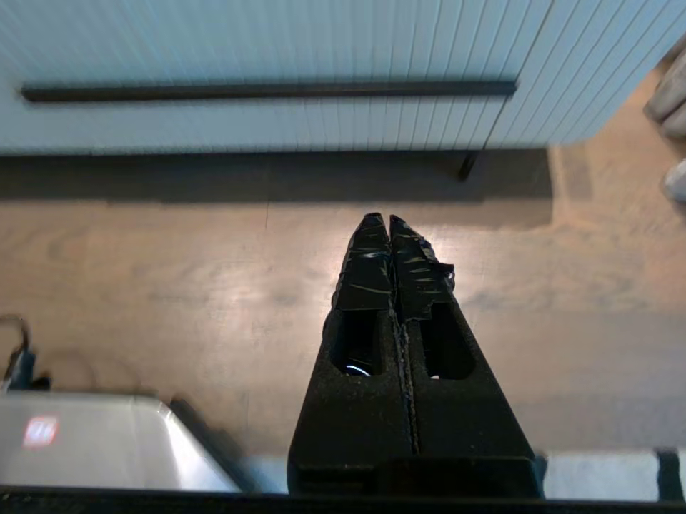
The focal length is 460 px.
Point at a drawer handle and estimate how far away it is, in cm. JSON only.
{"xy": [269, 91], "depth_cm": 54.3}
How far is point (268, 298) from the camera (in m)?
0.749
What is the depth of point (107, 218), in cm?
80.6
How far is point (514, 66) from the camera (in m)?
0.513
